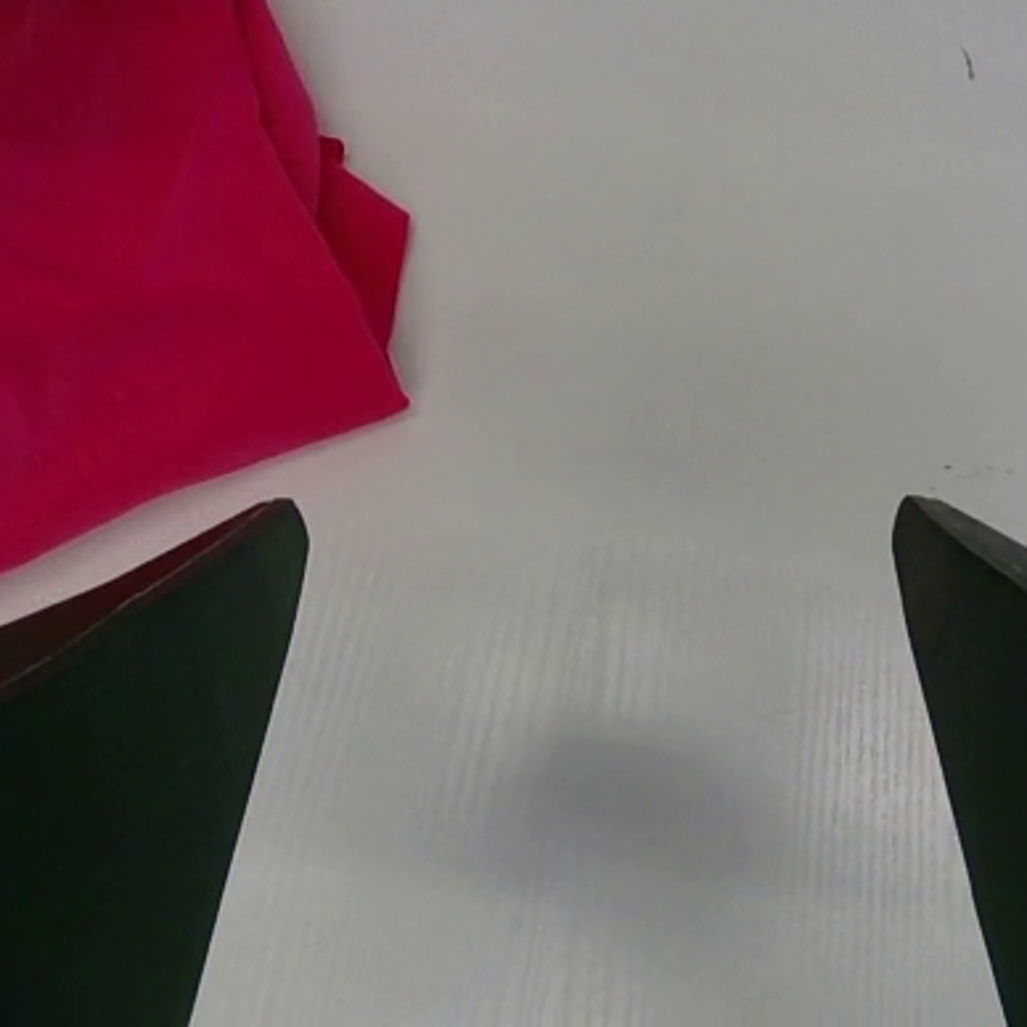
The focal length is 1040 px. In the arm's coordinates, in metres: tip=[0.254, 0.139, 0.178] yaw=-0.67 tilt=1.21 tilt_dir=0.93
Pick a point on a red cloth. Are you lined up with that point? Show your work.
Red cloth: pixel (75, 271)
Where the gripper would land if lowered vertically: (646, 645)
Error right in the picture ≈ -0.178 m
Error up in the picture ≈ 0.114 m
Picture right, in the arm's axes = (cos(yaw), sin(yaw)) = (cos(-0.67), sin(-0.67)) = (0.784, -0.621)
Picture up, in the arm's axes = (-sin(yaw), cos(yaw)) = (0.621, 0.784)
Move = error right × picture right + error up × picture up = -0.178 × (0.784, -0.621) + 0.114 × (0.621, 0.784) = (-0.069, 0.200) m
Target = tip + move = (0.254, 0.139) + (-0.069, 0.200) = (0.185, 0.339) m
Length of the move = √((-0.069)² + 0.200²) = 0.212 m
Lined up (within 0.02 m)? 0.212 ≥ 0.02, so no
